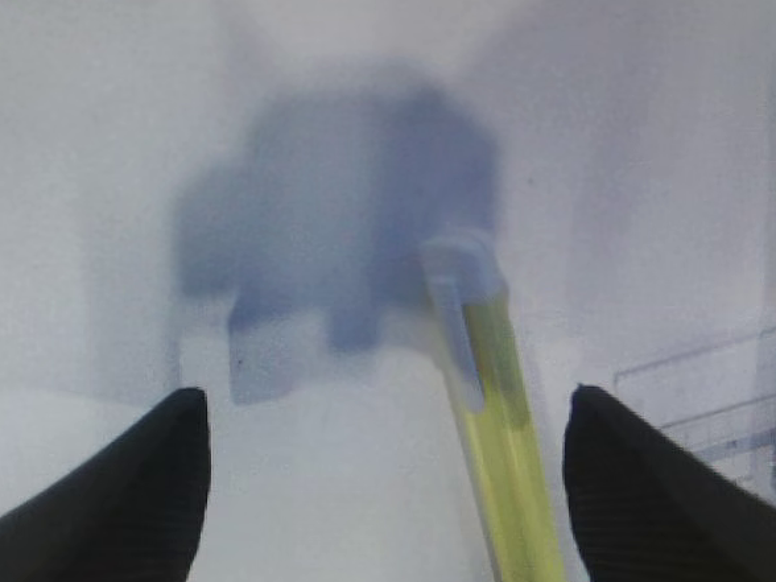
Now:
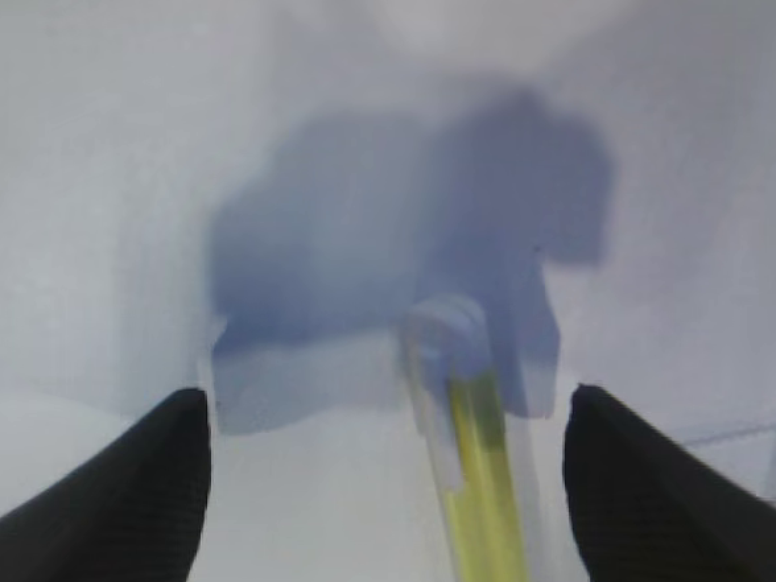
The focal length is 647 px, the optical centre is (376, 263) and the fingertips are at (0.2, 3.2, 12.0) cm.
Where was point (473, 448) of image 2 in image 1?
[491, 368]
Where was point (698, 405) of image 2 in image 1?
[688, 319]
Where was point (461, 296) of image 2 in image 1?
[466, 227]
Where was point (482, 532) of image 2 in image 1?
[502, 453]
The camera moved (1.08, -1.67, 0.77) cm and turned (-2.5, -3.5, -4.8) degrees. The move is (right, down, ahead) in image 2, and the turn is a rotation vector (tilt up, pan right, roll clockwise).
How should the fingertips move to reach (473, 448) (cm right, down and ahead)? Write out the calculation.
Match in image 1: (491, 368)
Lens distortion: small
Without the rotation = (491, 368) rotated by (2.5, 3.5, 4.8) degrees = (523, 351)
Disparity in y = 351 − 448 = -97 px
Pixels from centre = 351 − 263 = 88 px
Depth = (focal length × move down − pixels from centre × move ahead) / disparity = (647 × (-1.67) − 88 × 0.77) / (-97) = (-1080.49 − 67.76) / (-97) = -1148.25 / (-97) = 11.8 cm
Right of the camera = (x − centre x) × depth / focal length = (473 − 376) × 11.8 / 647 = 1.8 cm
Down from the camera = (y − centre y) × depth / focal length = (448 − 263) × 11.8 / 647 = 3.4 cm
From the fingertips = (right, down, depth) − fingertips = (1.8, 3.4, 11.8) − (0.2, 3.2, 12.0) = (1.6, 0.2, -0.2) cm
Between the fingers? yes
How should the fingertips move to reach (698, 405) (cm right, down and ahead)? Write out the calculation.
Match in image 1: (688, 319)
Lens distortion: small
Without the rotation = (688, 319) rotated by (2.5, 3.5, 4.8) degrees = (732, 320)
Disparity in y = 320 − 405 = -85 px
Pixels from centre = 320 − 263 = 57 px
Depth = (focal length × move down − pixels from centre × move ahead) / disparity = (647 × (-1.67) − 57 × 0.77) / (-85) = (-1080.49 − 43.89) / (-85) = -1124.38 / (-85) = 13.2 cm
Right of the camera = (x − centre x) × depth / focal length = (698 − 376) × 13.2 / 647 = 6.6 cm
Down from the camera = (y − centre y) × depth / focal length = (405 − 263) × 13.2 / 647 = 2.9 cm
From the fingertips = (right, down, depth) − fingertips = (6.6, 2.9, 13.2) − (0.2, 3.2, 12.0) = (6.4, -0.3, 1.2) cm
Between the fingers? no
